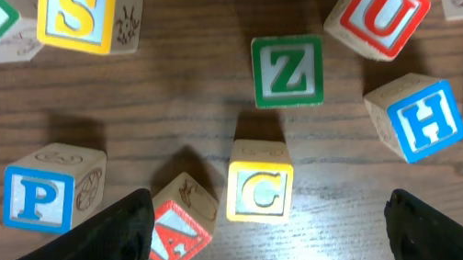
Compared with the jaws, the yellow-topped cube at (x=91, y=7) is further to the left in the image.
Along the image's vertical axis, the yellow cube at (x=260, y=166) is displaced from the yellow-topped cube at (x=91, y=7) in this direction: down.
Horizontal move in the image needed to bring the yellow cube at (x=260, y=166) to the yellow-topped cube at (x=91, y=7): left.
